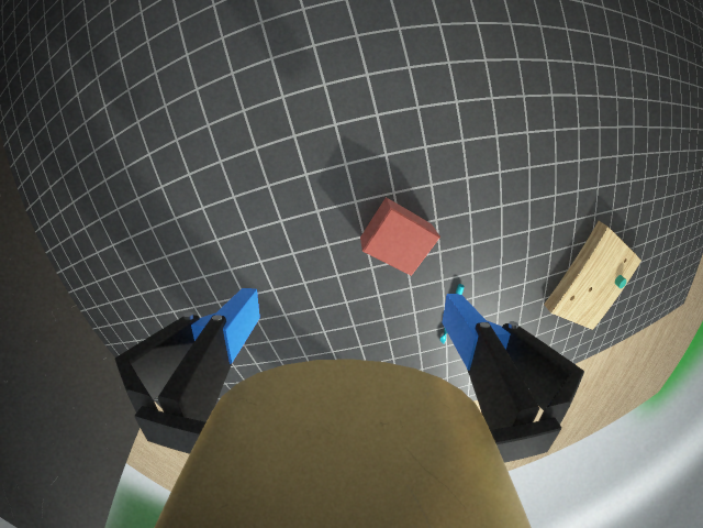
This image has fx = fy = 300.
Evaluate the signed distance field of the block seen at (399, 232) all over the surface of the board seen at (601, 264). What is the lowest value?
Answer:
15.8 cm
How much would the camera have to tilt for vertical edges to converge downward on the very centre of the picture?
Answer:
30 degrees
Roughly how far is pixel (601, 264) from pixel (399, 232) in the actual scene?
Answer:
21.6 cm
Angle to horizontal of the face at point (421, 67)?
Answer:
0 degrees
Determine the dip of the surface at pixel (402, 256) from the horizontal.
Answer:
0 degrees
